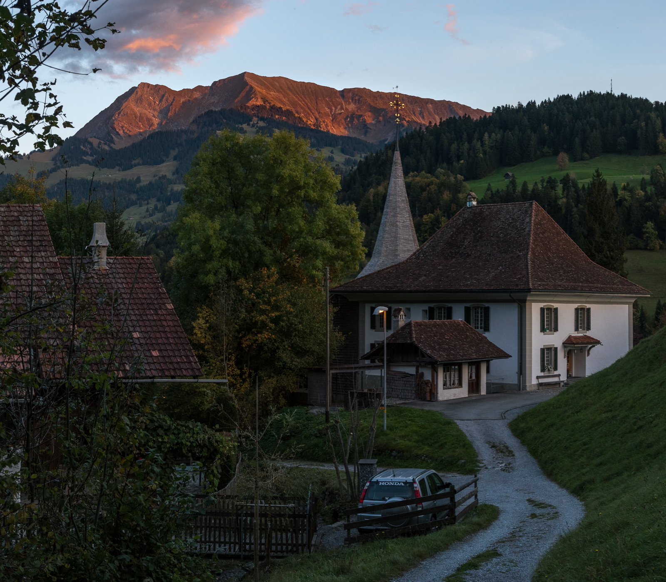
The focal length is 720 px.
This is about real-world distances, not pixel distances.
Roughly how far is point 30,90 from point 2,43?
1.09 ft

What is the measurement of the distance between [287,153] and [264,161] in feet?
5.76

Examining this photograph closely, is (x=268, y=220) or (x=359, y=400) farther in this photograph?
(x=268, y=220)

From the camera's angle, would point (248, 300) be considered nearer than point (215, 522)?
No

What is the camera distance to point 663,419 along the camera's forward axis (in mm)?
20281

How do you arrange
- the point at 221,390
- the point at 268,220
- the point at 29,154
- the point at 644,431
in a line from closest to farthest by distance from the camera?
the point at 29,154, the point at 644,431, the point at 221,390, the point at 268,220

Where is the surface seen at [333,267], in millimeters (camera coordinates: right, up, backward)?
(14, 1531, -47375)

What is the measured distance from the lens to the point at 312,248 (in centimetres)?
4509

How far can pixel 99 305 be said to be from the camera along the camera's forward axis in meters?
6.61

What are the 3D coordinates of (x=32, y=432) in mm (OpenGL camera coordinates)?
(-2408, -1130, -5773)

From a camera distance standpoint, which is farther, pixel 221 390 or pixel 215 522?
pixel 221 390

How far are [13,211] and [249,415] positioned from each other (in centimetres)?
1901

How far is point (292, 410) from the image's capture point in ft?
121

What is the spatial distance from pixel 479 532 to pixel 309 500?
4.26 m

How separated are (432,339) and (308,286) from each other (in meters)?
9.82

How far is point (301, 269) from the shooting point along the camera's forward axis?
45.3m

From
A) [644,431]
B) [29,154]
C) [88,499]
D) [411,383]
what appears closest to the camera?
[88,499]

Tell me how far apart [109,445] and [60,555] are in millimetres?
952

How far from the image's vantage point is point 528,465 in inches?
982

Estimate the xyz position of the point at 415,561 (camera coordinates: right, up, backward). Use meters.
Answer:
(1.50, -4.92, -13.12)

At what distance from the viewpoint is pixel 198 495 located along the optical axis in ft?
30.3

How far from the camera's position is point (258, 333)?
39938 millimetres

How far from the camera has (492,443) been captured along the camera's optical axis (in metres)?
28.1
